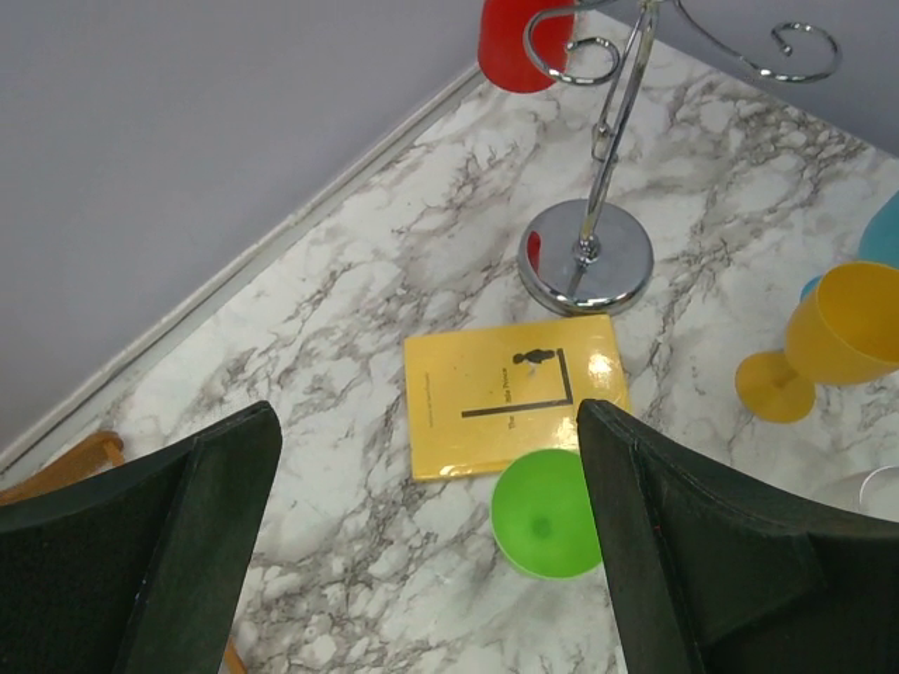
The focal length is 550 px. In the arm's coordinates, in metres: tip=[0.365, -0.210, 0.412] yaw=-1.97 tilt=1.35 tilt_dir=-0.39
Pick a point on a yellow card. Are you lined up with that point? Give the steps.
Yellow card: pixel (495, 393)
Where the gripper would land, going straight down: (477, 562)
Error right in the image ≈ 0.023 m
Error up in the image ≈ 0.154 m
Image right, in the arm's axes = (cos(yaw), sin(yaw)) = (cos(-1.97), sin(-1.97)) = (-0.389, -0.921)
Image up, in the arm's axes = (-sin(yaw), cos(yaw)) = (0.921, -0.389)
Move = error right × image right + error up × image up = 0.023 × (-0.389, -0.921) + 0.154 × (0.921, -0.389) = (0.133, -0.081) m
Goal = tip + move = (0.365, -0.210) + (0.133, -0.081) = (0.498, -0.291) m
Length of the move = √(0.133² + (-0.081)²) = 0.156 m
Lined up (within 0.02 m)? 0.156 ≥ 0.02, so no
